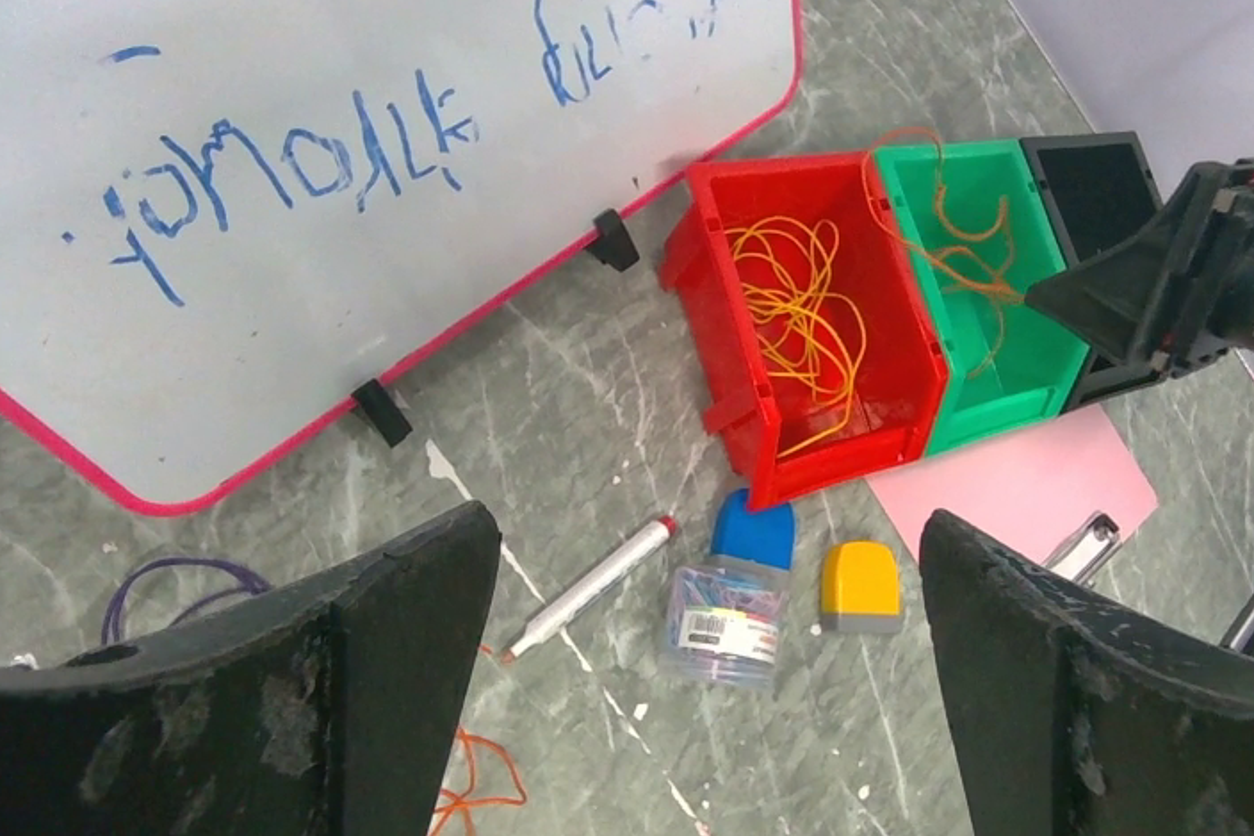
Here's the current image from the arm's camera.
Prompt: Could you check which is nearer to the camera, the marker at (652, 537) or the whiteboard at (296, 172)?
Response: the whiteboard

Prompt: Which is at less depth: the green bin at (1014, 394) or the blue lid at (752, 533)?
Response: the blue lid

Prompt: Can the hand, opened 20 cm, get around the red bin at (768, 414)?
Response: yes

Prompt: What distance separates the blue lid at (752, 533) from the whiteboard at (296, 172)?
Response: 27.0 cm

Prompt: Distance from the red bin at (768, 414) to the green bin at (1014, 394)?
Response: 19.8 cm

